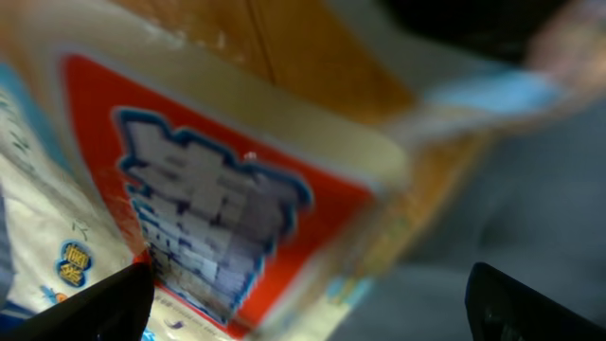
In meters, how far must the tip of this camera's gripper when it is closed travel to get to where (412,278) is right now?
0.048

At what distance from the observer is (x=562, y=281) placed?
10.8 centimetres

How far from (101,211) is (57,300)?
51 millimetres

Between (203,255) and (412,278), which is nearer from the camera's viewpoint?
(203,255)

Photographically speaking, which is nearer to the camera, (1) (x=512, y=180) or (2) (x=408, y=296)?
(1) (x=512, y=180)

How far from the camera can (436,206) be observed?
0.327ft

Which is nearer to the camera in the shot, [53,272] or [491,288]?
[491,288]

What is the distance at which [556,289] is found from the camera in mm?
110

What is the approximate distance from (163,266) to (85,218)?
3.2 cm

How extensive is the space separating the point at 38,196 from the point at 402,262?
0.423 ft

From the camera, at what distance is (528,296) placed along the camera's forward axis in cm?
7.1

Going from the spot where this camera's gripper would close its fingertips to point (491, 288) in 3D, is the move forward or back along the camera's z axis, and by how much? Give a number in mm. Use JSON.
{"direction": "back", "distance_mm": 17}

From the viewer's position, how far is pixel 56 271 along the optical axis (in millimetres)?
111

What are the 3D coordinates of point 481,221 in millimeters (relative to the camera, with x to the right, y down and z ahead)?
(58, 16, 101)

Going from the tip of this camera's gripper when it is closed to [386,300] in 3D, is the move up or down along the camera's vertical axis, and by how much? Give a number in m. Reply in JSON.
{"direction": "down", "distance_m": 0.019}

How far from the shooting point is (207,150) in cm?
8.3

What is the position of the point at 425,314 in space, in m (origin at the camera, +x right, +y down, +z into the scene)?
(0.050, 0.060, 0.127)

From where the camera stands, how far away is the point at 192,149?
8.3 cm

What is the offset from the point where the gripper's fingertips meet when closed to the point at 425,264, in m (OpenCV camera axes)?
(0.046, 0.001, 0.018)

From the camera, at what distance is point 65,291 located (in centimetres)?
11.3

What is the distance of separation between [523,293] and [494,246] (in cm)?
3.6

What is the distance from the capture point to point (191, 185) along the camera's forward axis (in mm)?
87

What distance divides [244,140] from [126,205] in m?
0.045

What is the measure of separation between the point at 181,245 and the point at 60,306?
1.28 inches

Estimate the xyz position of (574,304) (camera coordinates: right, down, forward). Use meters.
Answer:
(0.099, 0.049, 0.112)
